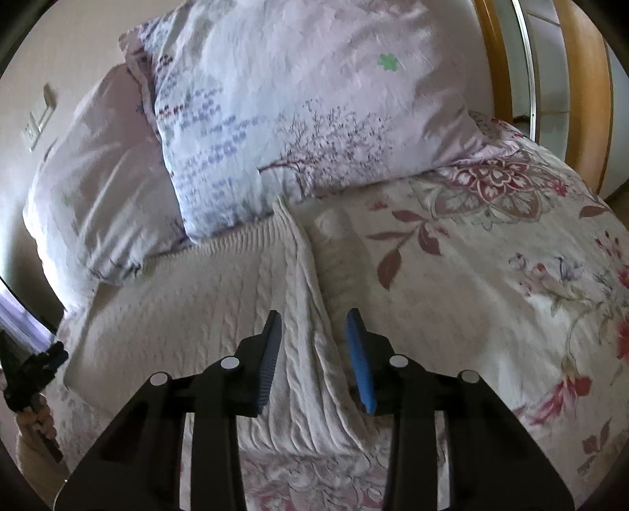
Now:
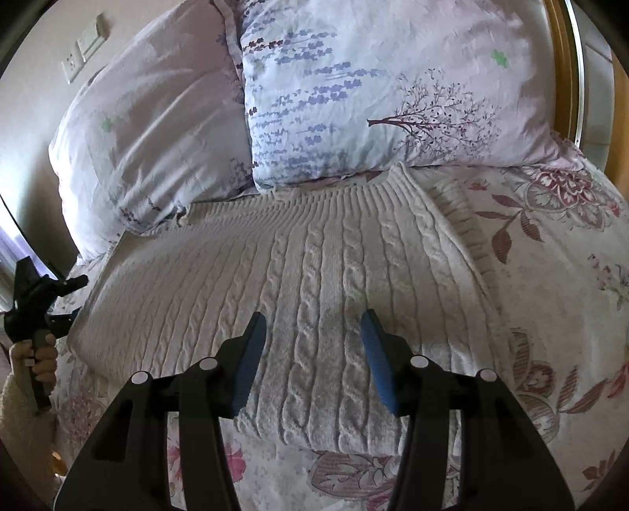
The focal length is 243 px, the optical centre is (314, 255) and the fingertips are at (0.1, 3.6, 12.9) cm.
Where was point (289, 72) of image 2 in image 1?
[190, 136]
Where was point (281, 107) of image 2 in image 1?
[190, 169]
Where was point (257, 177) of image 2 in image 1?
[188, 231]
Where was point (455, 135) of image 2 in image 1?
[343, 160]
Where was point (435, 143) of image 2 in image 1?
[325, 174]
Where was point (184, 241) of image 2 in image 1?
[147, 289]
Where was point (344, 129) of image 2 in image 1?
[240, 181]
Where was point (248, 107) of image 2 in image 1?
[169, 171]
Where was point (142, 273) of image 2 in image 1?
[121, 319]
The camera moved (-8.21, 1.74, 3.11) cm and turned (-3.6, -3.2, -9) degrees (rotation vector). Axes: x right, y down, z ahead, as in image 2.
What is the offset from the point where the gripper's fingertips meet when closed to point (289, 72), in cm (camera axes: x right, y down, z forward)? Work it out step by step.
In image 1: (190, 136)
Lens distortion: too large to triangulate
Estimated depth ~ 20.3 cm
Right of the camera ~ -2.6 cm
Down from the camera ~ -19.4 cm
Offset = (right, down, depth) - fingertips = (-2.6, -19.4, 20.3) - (0.1, 3.6, 12.9) = (-2.7, -23.0, 7.4) cm
Would closing now pinch that exact spot? no
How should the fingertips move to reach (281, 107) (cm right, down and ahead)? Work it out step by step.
In image 1: (190, 169)
Lens distortion: too large to triangulate
Estimated depth ~ 22.5 cm
Right of the camera ~ -3.6 cm
Down from the camera ~ -16.0 cm
Offset = (right, down, depth) - fingertips = (-3.6, -16.0, 22.5) - (0.1, 3.6, 12.9) = (-3.7, -19.6, 9.6) cm
Would closing now pinch that exact spot? no
